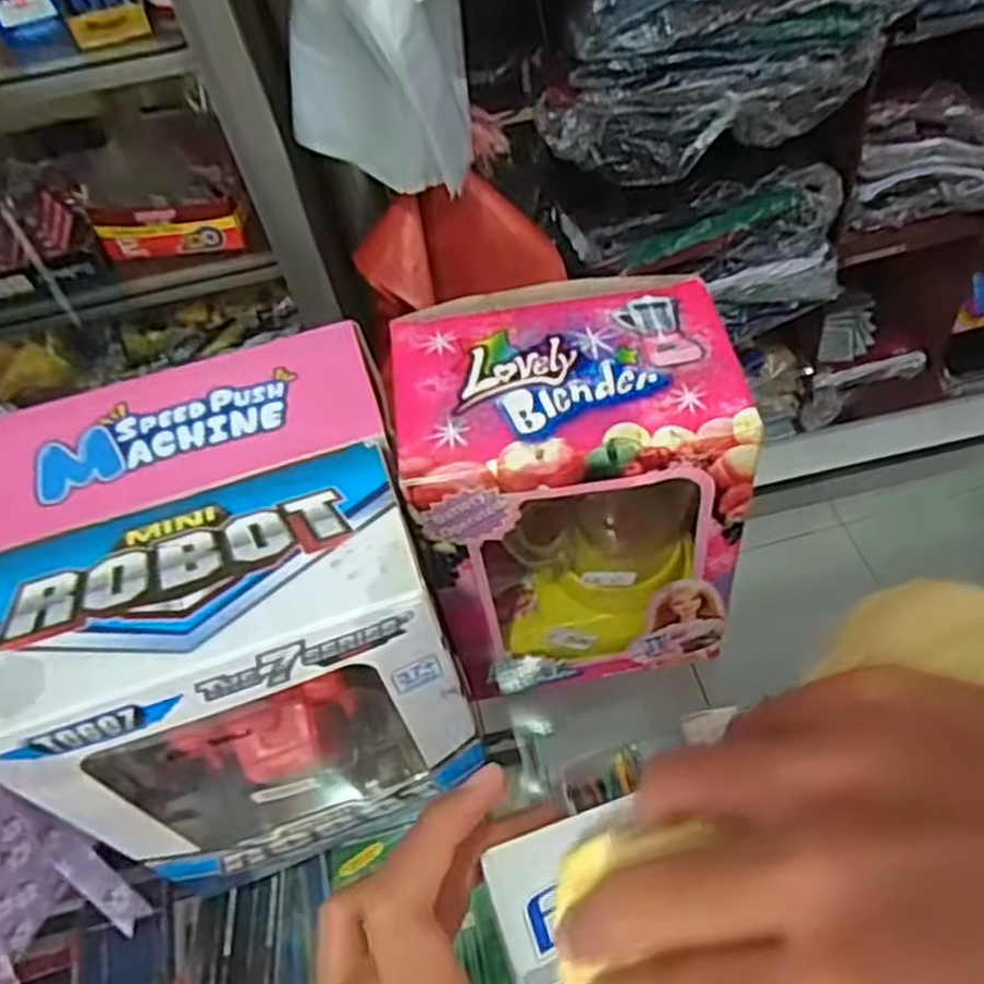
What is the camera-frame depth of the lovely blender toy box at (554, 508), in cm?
31.7
